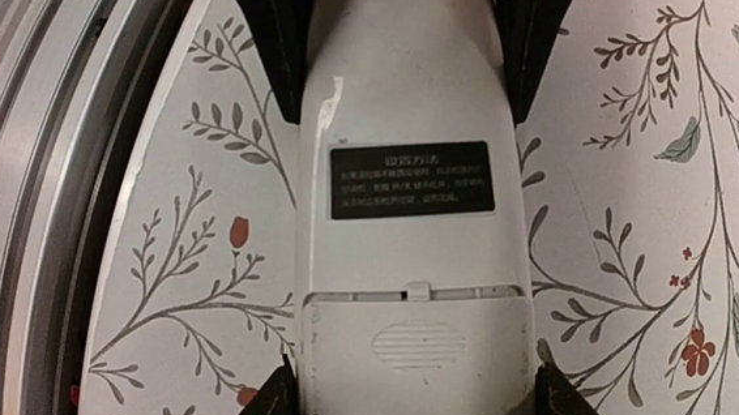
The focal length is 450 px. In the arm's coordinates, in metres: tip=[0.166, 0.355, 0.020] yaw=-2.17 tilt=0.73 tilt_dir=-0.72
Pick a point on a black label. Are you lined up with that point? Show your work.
Black label: at (415, 180)
Spot straight below the gripper: (416, 386)
Gap right in the picture ≈ -0.001 m
Gap up in the picture ≈ 0.047 m
Picture right, in the arm's axes = (cos(yaw), sin(yaw)) = (cos(-2.17), sin(-2.17)) = (-0.564, -0.826)
Picture up, in the arm's axes = (-sin(yaw), cos(yaw)) = (0.826, -0.564)
Move = gap right × picture right + gap up × picture up = -0.001 × (-0.564, -0.826) + 0.047 × (0.826, -0.564) = (0.039, -0.026) m
New position = tip + move = (0.166, 0.355) + (0.039, -0.026) = (0.205, 0.329) m
Distance to move = √(0.039² + (-0.026)²) = 0.047 m
Lined up (within 0.02 m)? 0.047 ≥ 0.02, so no
